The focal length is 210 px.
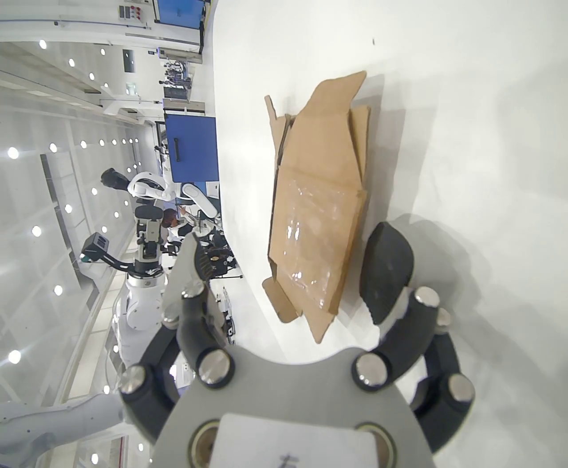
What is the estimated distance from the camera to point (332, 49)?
0.149 meters

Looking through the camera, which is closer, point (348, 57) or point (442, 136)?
point (442, 136)

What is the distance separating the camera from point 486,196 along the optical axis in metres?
0.081

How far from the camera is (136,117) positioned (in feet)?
20.014

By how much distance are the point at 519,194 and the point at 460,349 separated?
0.072m

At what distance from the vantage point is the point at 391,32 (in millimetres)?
108

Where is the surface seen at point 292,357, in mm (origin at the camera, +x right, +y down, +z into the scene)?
(5, 174, 269)

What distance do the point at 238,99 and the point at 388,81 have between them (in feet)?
1.072

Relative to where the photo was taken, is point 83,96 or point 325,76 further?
point 83,96

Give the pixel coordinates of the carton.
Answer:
[317, 208]

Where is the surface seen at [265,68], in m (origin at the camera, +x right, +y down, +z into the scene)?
(-0.029, -0.190, 0.258)

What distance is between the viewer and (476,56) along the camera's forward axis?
77mm

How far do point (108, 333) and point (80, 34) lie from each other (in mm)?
6442

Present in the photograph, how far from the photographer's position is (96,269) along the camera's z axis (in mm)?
5154

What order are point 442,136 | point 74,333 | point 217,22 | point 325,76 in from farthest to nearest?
point 74,333, point 217,22, point 325,76, point 442,136

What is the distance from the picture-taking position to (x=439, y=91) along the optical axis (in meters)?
0.091

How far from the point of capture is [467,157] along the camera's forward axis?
8.5cm

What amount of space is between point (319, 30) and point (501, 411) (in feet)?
0.821
